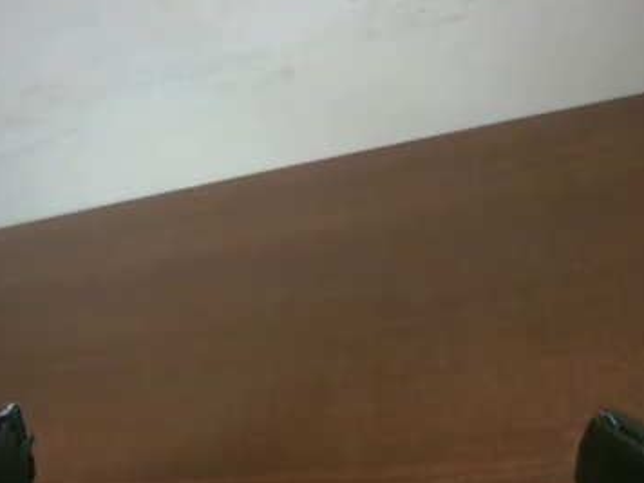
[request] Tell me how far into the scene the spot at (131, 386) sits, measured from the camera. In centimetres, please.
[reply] 39.4 centimeters
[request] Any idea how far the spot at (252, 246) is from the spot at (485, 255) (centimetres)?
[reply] 19.9 centimeters
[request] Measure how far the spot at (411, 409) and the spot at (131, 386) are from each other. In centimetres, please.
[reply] 19.1 centimeters
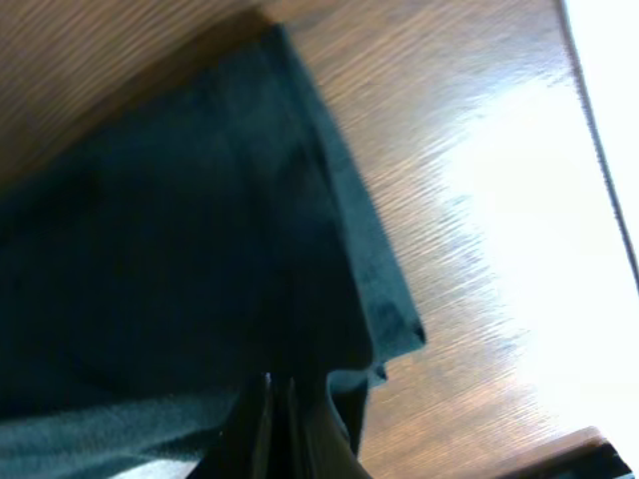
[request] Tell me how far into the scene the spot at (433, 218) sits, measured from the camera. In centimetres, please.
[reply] 21.4 centimeters
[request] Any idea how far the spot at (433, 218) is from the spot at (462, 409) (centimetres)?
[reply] 13.5 centimeters
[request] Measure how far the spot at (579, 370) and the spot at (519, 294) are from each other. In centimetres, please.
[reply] 7.3 centimeters
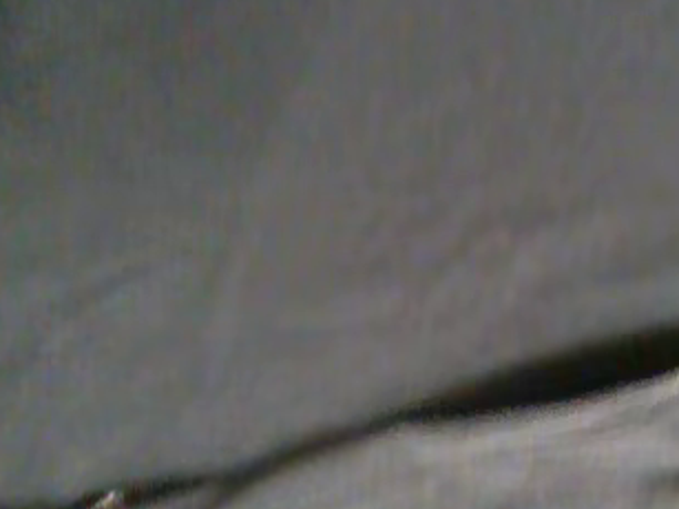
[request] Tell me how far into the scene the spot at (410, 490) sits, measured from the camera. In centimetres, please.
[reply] 27.5 centimeters
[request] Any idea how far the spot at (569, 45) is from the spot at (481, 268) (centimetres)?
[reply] 8.4 centimeters
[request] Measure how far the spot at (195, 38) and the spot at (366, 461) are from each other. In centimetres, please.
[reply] 17.0 centimeters
